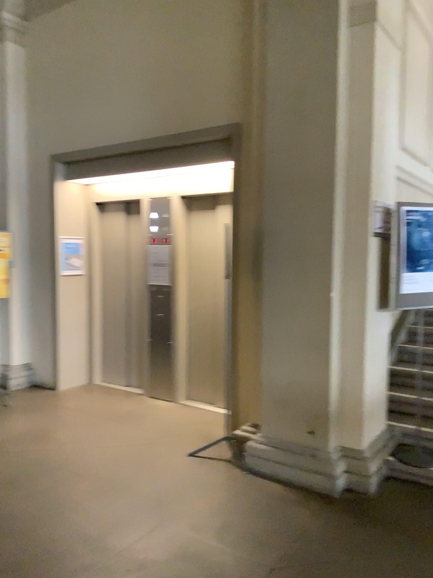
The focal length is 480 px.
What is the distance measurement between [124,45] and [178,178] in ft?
4.63

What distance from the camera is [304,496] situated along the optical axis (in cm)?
310

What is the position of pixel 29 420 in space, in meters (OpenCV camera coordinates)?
(-1.72, 1.27, 4.43)

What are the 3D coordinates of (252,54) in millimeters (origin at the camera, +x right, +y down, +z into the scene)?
(281, -1730, 3629)

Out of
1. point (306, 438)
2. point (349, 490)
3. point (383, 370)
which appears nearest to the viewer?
point (349, 490)

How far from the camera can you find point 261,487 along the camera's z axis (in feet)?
10.6

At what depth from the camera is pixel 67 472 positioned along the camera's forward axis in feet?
11.2

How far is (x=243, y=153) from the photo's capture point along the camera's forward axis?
153 inches

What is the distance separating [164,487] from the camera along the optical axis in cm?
321

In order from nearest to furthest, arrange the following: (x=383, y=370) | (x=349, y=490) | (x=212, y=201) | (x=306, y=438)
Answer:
1. (x=349, y=490)
2. (x=306, y=438)
3. (x=383, y=370)
4. (x=212, y=201)

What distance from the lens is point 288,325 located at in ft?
11.1

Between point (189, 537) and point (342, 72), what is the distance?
3.01 meters

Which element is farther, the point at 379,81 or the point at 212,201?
the point at 212,201

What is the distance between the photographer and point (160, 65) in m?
4.50

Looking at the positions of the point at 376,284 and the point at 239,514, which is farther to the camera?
the point at 376,284

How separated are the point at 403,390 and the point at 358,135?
213 centimetres

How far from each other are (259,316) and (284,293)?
0.96 feet

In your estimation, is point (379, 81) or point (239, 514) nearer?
point (239, 514)

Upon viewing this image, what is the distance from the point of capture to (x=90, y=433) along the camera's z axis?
4141 mm

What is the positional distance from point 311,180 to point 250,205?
2.10 ft

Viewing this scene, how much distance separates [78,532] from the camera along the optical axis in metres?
2.69

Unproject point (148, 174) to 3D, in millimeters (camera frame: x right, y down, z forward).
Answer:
(-687, -1119, 4930)

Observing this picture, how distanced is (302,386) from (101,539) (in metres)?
1.58
